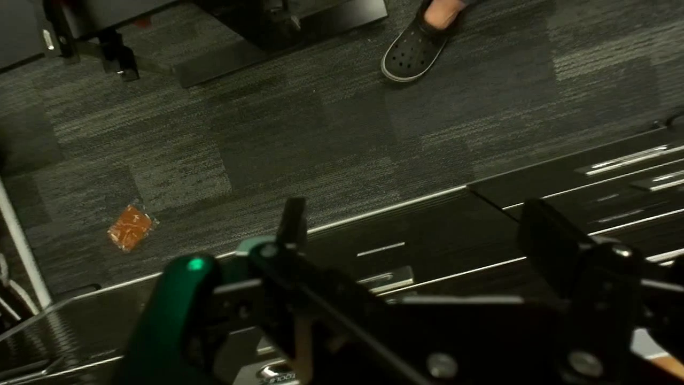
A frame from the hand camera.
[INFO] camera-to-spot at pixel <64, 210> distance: 1.4 m
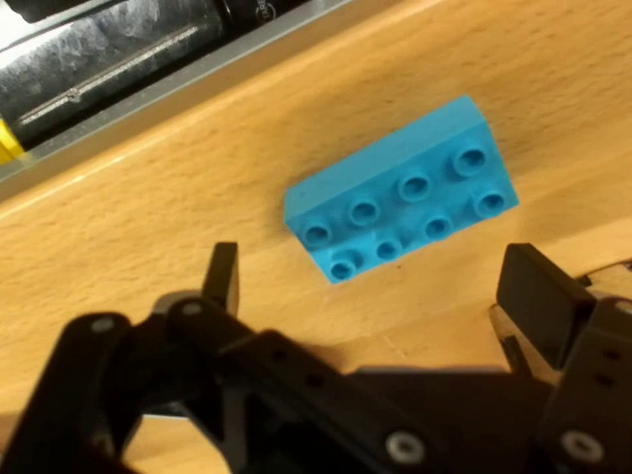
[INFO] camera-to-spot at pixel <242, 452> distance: 0.1 m
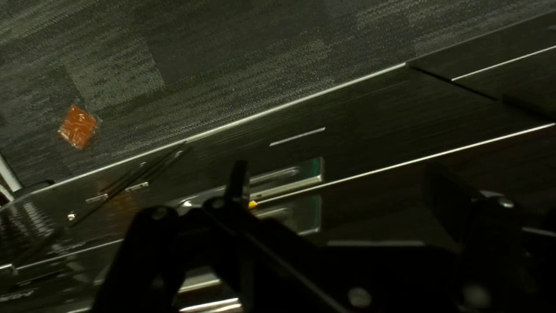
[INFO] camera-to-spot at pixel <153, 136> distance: 1.2 m
